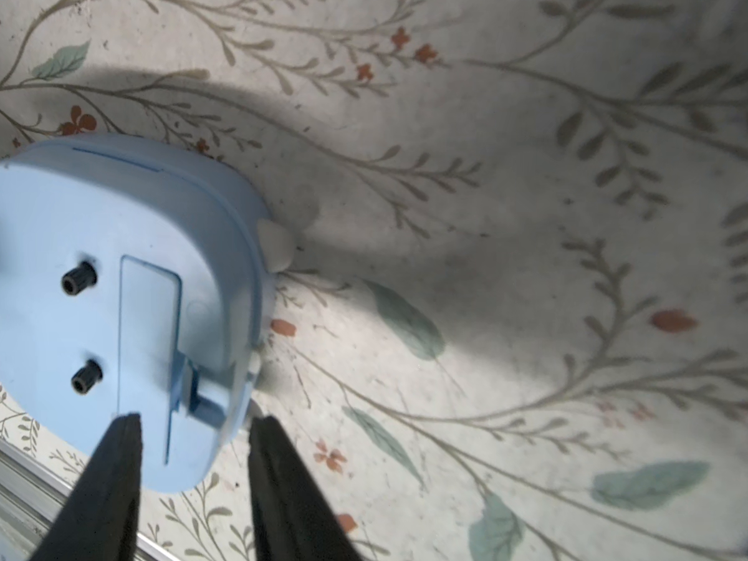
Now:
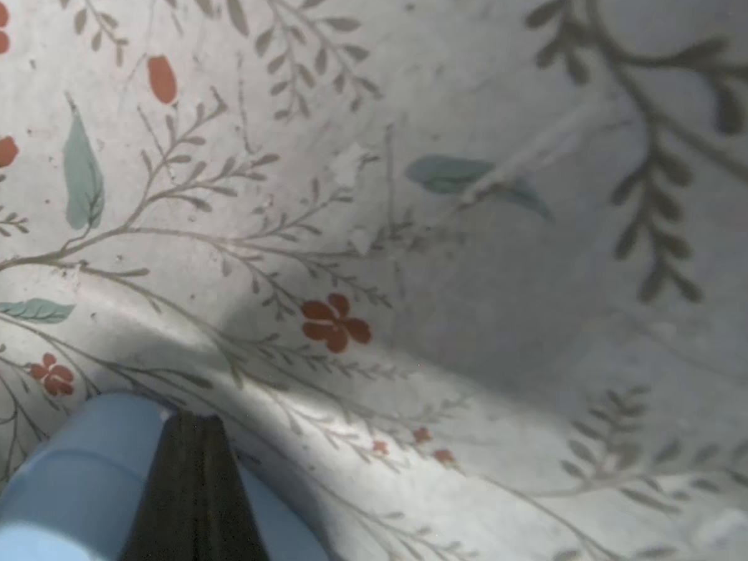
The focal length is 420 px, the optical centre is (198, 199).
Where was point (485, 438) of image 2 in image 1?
[459, 12]
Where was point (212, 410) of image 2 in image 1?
[213, 103]
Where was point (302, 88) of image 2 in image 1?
out of view
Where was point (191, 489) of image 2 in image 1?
on the gripper
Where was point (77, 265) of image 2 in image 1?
out of view
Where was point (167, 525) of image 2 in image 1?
on the gripper
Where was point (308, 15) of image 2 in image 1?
out of view
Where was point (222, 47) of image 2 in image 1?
out of view
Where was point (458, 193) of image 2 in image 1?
out of view
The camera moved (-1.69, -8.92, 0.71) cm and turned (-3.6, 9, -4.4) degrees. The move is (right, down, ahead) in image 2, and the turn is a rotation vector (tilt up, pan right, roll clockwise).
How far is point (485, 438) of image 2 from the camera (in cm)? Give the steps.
In image 1: (459, 12)
Lens distortion: small, but non-square pixels can throw off triangulation
Depth ≈ 9.1 cm
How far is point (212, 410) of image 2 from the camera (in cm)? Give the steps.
In image 1: (213, 103)
Lens distortion: small, but non-square pixels can throw off triangulation
Depth ≈ 11.6 cm
